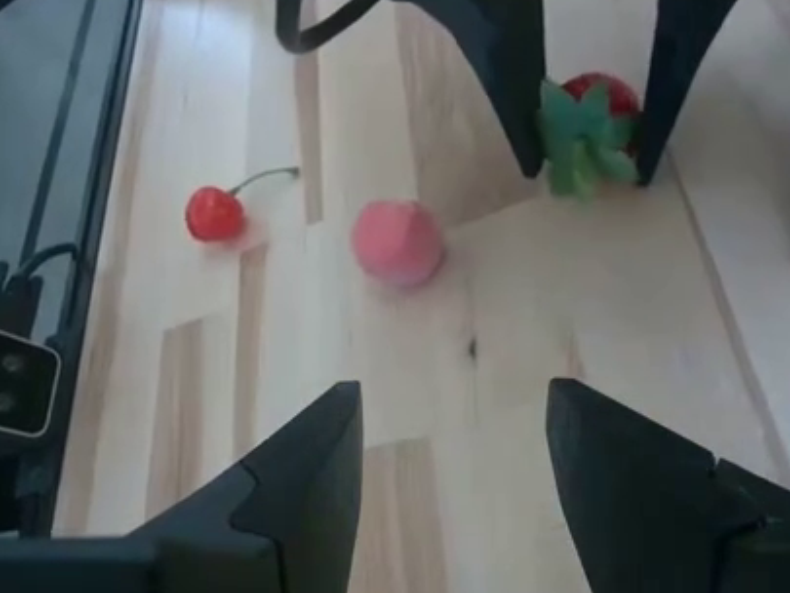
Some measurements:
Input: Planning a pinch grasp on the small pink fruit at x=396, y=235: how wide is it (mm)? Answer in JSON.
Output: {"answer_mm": 32}
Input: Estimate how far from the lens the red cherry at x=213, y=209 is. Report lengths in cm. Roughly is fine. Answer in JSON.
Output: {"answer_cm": 28}
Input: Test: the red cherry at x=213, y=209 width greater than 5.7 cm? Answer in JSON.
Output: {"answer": false}
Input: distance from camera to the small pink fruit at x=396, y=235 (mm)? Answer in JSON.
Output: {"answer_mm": 213}
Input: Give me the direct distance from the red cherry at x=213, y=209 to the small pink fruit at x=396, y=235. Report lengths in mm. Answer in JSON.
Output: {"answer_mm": 104}
